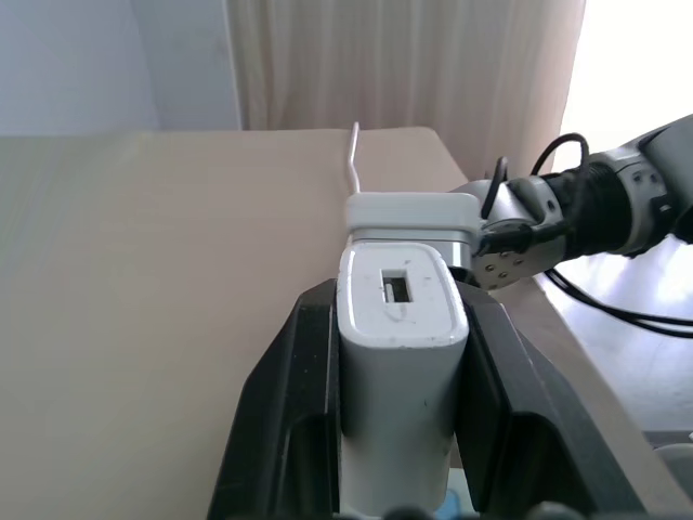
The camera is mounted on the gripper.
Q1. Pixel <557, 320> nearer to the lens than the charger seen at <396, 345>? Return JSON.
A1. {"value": false}

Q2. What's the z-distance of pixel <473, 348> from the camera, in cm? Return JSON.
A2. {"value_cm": 7.1}

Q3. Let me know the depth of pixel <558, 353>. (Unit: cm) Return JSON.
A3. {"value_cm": 25.8}

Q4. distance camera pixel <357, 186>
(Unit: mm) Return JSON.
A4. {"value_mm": 462}

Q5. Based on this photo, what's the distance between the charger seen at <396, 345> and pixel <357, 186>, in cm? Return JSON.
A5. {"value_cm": 40.6}

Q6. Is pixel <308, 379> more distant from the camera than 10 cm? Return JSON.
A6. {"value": false}

